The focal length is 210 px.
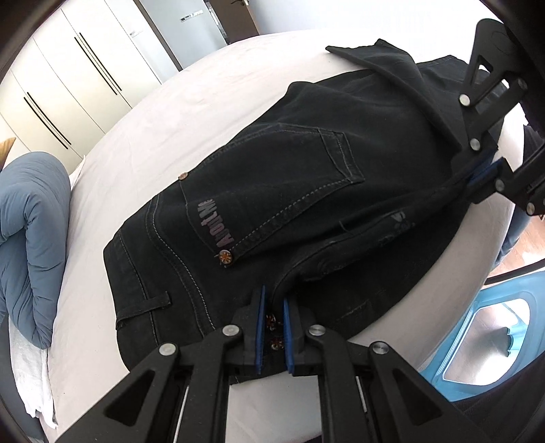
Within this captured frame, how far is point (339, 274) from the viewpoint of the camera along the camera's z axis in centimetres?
13.7

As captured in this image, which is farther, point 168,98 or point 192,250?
point 168,98

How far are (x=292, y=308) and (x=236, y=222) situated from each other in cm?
7.5

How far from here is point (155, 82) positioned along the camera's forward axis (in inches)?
66.77

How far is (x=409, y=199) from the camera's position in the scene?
0.438 ft

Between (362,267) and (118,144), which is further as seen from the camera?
(118,144)

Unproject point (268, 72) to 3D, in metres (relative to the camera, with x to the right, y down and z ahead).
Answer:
(-0.005, -0.353, 0.355)

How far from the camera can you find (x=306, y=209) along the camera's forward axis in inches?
5.65

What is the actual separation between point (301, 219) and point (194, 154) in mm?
224

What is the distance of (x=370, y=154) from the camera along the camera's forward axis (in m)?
0.153

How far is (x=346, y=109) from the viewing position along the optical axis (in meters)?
0.182

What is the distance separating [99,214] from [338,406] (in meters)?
0.469

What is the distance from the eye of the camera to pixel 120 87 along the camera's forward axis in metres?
1.398

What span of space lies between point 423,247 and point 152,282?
0.226 m

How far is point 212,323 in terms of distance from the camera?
0.139 m

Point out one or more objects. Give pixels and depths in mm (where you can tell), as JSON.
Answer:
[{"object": "light blue plastic stool", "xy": [484, 334]}, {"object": "black pants", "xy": [290, 191], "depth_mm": 147}, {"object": "white bed", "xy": [164, 112], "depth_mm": 456}, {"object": "rolled blue duvet", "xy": [27, 232]}]

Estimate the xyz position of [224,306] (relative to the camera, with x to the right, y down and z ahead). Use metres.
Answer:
(-0.034, 0.052, 0.143)

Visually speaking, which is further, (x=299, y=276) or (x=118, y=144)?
(x=118, y=144)
